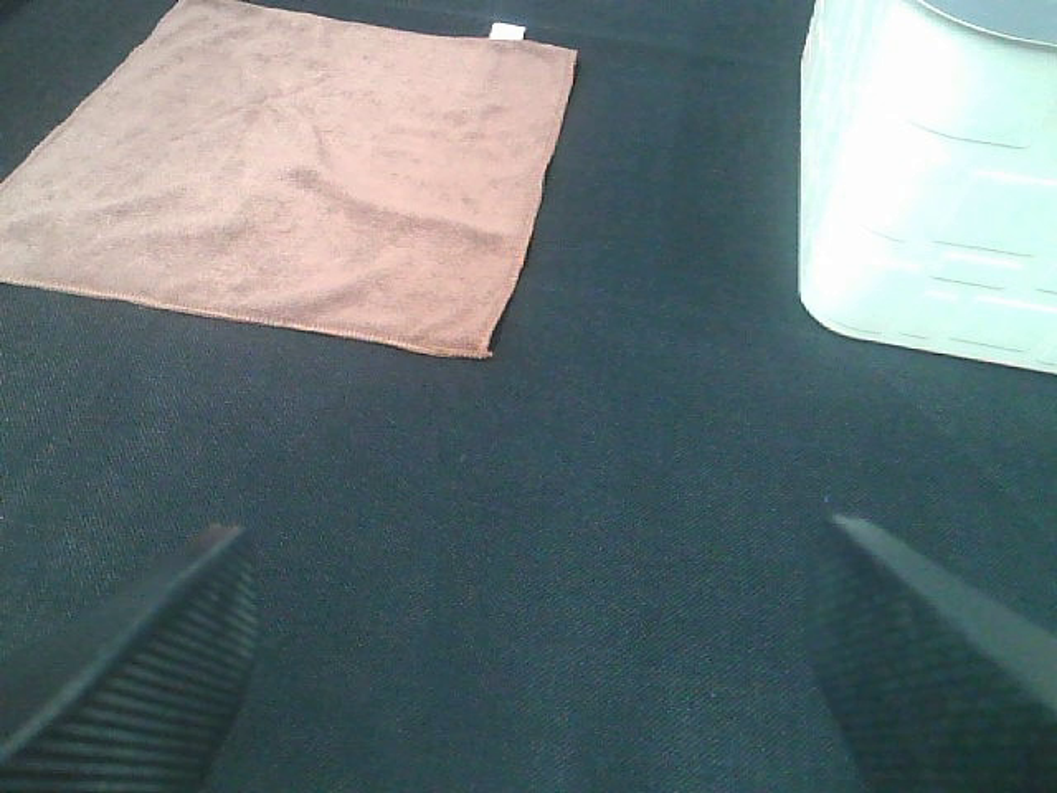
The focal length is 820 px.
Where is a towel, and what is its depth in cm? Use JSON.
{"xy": [299, 166], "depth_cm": 55.2}
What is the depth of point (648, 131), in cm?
59.1
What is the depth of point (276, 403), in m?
0.433
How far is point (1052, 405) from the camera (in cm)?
45.3
